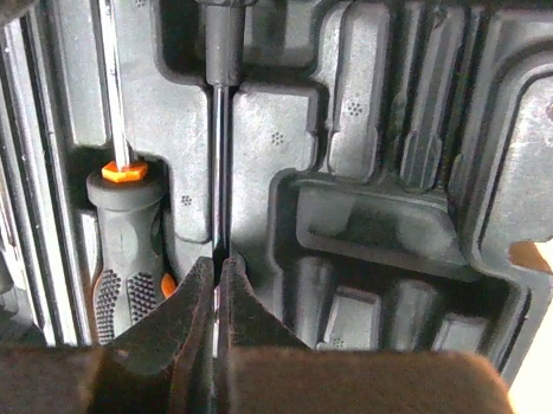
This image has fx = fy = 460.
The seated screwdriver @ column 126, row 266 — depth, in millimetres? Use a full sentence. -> Relative to the camera, the seated screwdriver @ column 126, row 266 sits at a depth of 154 millimeters.
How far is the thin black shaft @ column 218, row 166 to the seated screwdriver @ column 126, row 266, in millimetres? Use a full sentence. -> distance from the thin black shaft @ column 218, row 166 to the seated screwdriver @ column 126, row 266 is roughly 53 millimeters
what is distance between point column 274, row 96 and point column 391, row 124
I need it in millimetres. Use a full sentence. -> From point column 274, row 96 to point column 391, row 124 it is 30 millimeters.
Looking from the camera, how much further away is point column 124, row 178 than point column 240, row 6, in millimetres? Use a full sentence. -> How much farther point column 124, row 178 is than point column 240, row 6 from the camera: 31 millimeters.
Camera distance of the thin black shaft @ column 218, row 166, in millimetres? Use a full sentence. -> Along the camera's viewing axis, the thin black shaft @ column 218, row 166 is 129 millimeters out.
